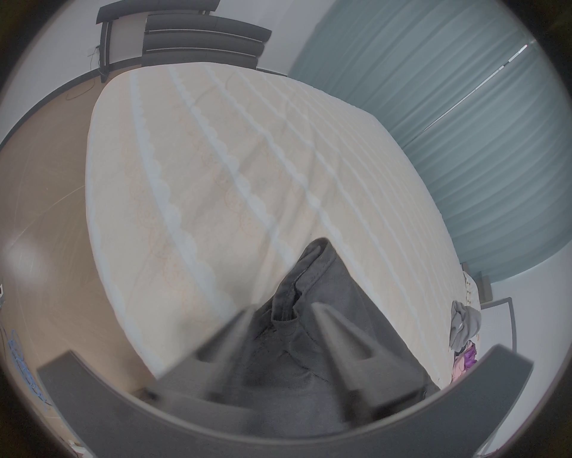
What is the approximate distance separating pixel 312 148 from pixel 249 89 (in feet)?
0.656

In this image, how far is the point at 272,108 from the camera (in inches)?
10.10

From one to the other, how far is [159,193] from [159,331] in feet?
0.377

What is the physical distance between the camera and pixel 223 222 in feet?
0.449

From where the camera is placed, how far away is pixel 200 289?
0.107 m

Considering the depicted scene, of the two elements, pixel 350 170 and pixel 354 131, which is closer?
pixel 350 170

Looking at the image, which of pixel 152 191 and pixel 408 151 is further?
pixel 408 151

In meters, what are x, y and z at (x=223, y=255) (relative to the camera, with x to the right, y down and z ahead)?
(-0.053, 0.022, 0.126)

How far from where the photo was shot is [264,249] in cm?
14.6

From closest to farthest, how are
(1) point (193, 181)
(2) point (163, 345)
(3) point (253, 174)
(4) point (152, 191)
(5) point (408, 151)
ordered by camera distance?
(2) point (163, 345)
(4) point (152, 191)
(1) point (193, 181)
(3) point (253, 174)
(5) point (408, 151)

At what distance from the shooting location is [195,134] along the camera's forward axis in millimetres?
154

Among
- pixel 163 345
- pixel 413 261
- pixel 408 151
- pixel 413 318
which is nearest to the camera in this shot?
pixel 163 345

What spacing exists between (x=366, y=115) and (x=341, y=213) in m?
0.952

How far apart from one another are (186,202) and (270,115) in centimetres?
22.4

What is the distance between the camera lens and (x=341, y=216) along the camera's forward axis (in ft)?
0.715

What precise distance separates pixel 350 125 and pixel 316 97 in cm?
15.1

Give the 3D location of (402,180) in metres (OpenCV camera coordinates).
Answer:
(0.442, -0.183, 0.482)

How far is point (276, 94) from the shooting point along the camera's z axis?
29.3 cm

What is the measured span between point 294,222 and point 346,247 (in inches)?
3.20

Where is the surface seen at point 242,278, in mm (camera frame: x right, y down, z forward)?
(-37, 42, 126)

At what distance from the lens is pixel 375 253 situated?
0.226 m

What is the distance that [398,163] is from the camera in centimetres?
58.0

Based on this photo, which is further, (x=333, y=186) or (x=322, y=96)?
(x=322, y=96)
